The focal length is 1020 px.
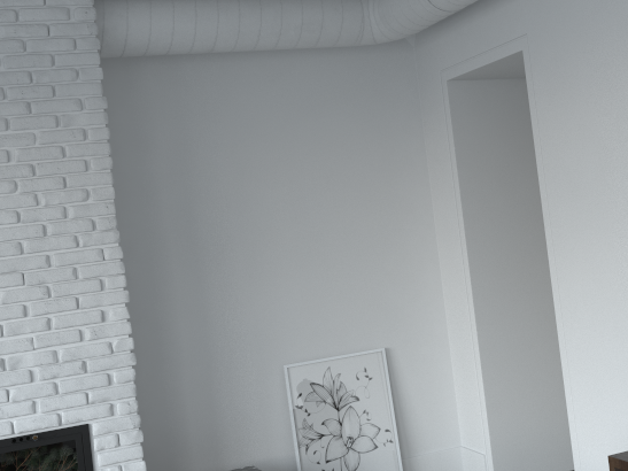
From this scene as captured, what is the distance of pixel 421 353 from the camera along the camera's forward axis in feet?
20.8

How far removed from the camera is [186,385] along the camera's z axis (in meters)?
5.92

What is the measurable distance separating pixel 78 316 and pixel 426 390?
2264mm

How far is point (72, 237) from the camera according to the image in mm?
5179

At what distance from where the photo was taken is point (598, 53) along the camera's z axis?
4459 mm

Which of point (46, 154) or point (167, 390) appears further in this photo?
point (167, 390)

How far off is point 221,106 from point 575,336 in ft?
8.08

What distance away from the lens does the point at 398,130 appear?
20.8 feet

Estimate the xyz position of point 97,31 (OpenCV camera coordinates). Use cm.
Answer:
(-109, -103, 524)

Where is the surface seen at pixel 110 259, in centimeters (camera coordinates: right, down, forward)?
(-101, 11, 523)

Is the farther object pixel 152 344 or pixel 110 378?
pixel 152 344

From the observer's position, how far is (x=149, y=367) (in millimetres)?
5865

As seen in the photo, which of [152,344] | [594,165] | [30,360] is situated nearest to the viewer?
[594,165]

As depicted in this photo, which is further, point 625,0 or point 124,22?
point 124,22

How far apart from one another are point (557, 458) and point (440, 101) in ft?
7.51

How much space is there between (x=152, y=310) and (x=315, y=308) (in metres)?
0.95

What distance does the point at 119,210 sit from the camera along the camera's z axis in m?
5.84

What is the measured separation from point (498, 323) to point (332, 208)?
122 cm

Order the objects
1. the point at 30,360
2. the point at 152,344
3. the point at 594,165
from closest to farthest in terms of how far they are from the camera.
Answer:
the point at 594,165 < the point at 30,360 < the point at 152,344

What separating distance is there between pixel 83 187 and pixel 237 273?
1167mm

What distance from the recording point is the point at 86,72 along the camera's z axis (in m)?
5.22

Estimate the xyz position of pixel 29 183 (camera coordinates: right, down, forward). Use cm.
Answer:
(-138, -26, 512)

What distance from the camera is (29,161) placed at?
5140mm
